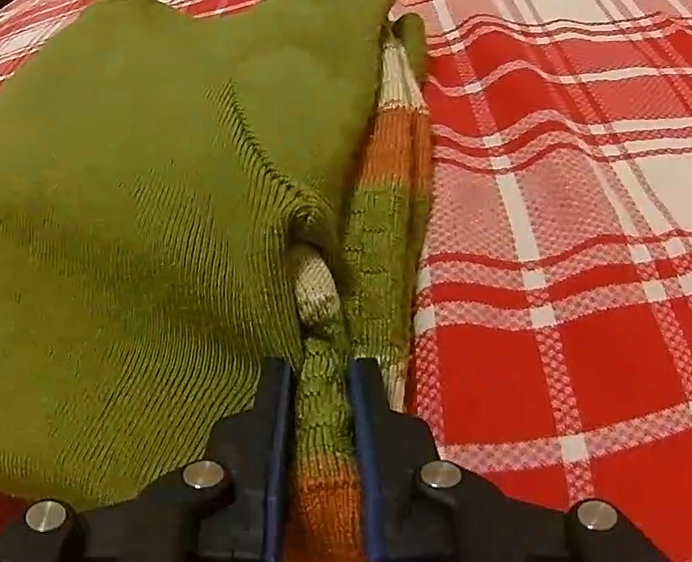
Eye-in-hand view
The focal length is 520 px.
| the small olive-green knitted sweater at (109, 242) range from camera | 13 centimetres. |
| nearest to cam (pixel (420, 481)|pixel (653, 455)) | Pixel (420, 481). |
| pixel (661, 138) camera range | 18 centimetres. |
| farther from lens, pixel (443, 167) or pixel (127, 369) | Pixel (443, 167). |
